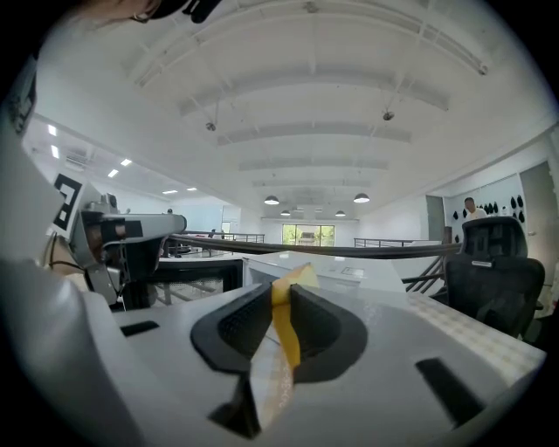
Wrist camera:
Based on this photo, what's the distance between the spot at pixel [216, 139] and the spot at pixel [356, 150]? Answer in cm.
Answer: 419.3 centimetres
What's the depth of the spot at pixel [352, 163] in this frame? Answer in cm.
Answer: 397.3 centimetres
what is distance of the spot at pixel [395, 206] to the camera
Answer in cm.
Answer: 391.5 centimetres
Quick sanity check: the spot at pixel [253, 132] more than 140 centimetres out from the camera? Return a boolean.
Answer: true
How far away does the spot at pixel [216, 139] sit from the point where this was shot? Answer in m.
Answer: 3.266 metres
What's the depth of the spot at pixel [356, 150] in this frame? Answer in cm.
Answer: 341.2 centimetres
